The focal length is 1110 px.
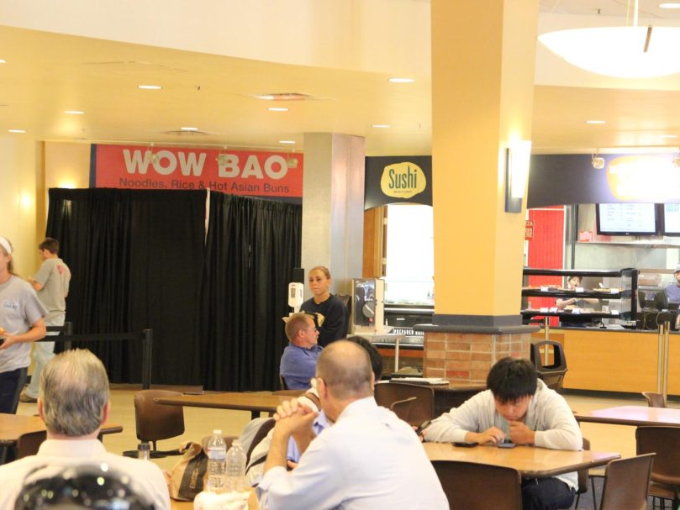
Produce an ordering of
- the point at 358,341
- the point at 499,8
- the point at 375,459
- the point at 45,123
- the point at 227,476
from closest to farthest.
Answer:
the point at 375,459 < the point at 227,476 < the point at 358,341 < the point at 499,8 < the point at 45,123

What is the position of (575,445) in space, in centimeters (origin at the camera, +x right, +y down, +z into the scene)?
(111, 90, 526)

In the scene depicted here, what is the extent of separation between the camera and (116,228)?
13.9 m

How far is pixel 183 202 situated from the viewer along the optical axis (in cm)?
1370

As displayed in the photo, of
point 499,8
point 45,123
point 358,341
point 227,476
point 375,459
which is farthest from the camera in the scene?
point 45,123

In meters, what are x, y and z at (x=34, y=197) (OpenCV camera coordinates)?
(-4.16, -0.78, 15.18)

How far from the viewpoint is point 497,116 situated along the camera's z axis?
8088mm

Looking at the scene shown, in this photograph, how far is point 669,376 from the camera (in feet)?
44.1

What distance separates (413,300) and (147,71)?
22.3 ft

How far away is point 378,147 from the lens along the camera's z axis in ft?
48.2

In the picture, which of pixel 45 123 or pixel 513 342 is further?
pixel 45 123

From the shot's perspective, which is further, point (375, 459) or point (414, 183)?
point (414, 183)

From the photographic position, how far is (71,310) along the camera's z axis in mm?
13870

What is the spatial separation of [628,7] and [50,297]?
22.9ft

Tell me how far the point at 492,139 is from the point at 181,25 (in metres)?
2.49

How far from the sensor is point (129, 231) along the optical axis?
13.9 meters

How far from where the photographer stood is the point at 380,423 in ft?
11.3

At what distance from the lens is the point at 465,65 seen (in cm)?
818

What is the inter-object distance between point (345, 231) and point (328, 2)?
4.42m

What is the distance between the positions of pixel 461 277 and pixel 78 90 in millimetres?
4411

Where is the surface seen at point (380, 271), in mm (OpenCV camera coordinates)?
(700, 291, 19335)

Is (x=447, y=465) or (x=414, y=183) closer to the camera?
(x=447, y=465)

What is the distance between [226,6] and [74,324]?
636cm
